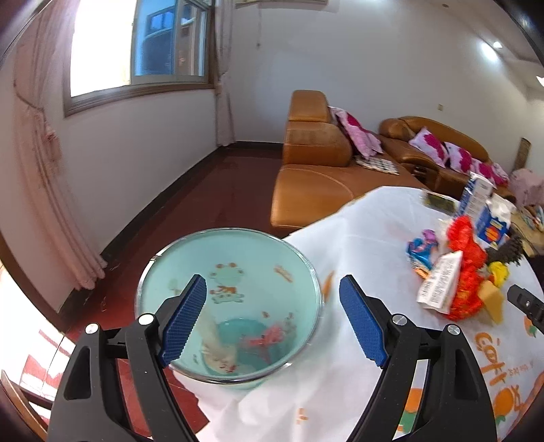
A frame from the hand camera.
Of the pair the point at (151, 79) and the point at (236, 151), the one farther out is the point at (236, 151).
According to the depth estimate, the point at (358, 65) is 1.86 m from the camera.
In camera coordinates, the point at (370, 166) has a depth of 1.27 m.
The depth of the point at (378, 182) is 1.05 m.
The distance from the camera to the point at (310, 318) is 0.21 m.
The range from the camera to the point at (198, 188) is 1.80 m.
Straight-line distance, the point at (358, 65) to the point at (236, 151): 1.97 m.
